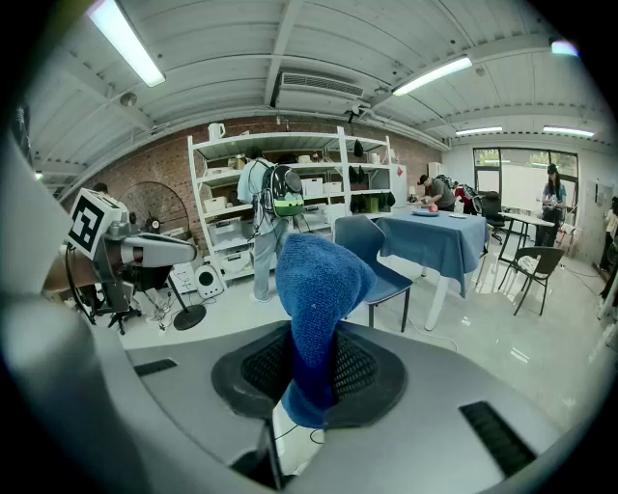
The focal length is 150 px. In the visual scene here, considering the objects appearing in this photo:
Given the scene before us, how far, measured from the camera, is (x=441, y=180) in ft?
7.331

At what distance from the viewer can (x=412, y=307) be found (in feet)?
3.572

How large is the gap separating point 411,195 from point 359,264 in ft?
12.494

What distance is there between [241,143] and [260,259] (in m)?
1.496

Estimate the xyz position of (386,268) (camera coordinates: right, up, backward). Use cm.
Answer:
(55.1, -15.7, -100.3)

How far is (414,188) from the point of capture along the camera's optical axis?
112.47 inches

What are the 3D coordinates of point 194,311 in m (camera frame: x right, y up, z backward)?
(-1.293, -0.701, -1.268)

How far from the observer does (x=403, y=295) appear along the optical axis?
125.6cm

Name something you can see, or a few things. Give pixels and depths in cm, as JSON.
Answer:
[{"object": "folded cloth", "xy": [318, 290], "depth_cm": 8.7}, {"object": "chair", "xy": [360, 237], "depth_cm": 105.6}]

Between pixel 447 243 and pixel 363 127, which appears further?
pixel 363 127

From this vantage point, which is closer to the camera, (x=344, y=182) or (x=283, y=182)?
(x=283, y=182)

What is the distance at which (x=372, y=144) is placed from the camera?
81.99 inches

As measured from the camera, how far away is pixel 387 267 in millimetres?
1008

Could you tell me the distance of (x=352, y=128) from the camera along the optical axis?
241.2cm

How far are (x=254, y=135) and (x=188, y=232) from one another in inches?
63.33

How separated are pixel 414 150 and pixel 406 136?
1.627 ft

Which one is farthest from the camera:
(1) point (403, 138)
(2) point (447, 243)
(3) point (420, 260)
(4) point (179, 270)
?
(1) point (403, 138)

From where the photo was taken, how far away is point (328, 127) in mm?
2268
